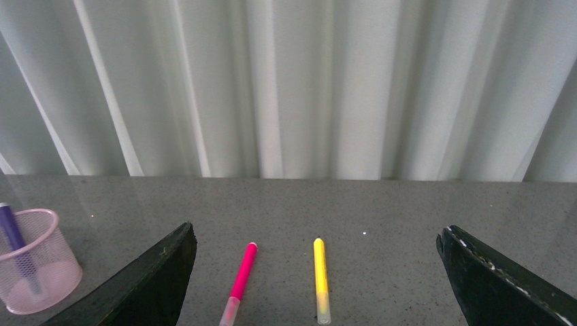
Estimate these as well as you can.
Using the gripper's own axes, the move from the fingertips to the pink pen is 7 centimeters left, 26 centimeters down and 18 centimeters forward.
